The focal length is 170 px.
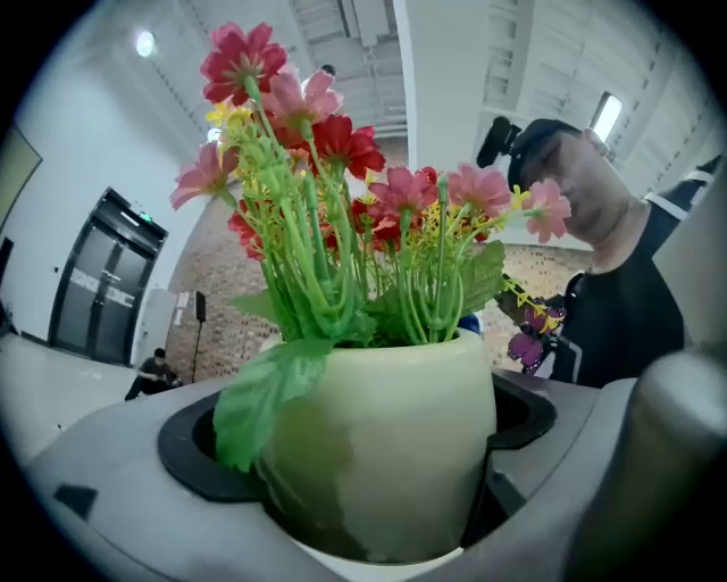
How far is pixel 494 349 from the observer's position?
1326 millimetres

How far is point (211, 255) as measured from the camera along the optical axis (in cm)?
257.8

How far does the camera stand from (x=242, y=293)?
2079 mm

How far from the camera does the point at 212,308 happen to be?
210.1 centimetres

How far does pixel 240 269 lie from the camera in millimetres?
2251

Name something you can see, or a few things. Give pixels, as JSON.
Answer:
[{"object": "flower pot", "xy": [386, 445]}]

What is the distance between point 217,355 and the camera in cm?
179.9

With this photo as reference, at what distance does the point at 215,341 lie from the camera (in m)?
1.88

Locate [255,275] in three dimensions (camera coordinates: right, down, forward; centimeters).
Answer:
(-158.3, -18.4, 215.0)

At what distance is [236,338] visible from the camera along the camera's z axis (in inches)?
72.54
